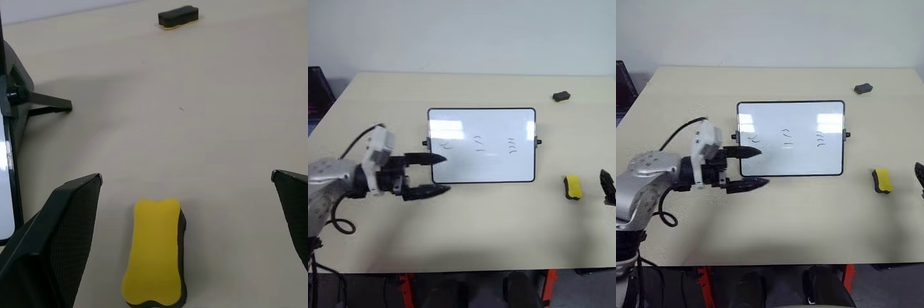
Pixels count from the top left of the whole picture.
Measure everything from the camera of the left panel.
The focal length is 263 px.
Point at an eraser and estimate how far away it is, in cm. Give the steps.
Location: (153, 262)
Opposite edges: (129, 254), (183, 254)
Size in pixels = 183 − 129 = 54 px
True size ≈ 3.3 cm
Distance = focal length × true size / size in pixels = 263 × 3.3 / 54 = 16.1 cm
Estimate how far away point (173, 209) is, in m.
0.17
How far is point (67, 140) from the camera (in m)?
0.25
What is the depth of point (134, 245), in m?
0.16
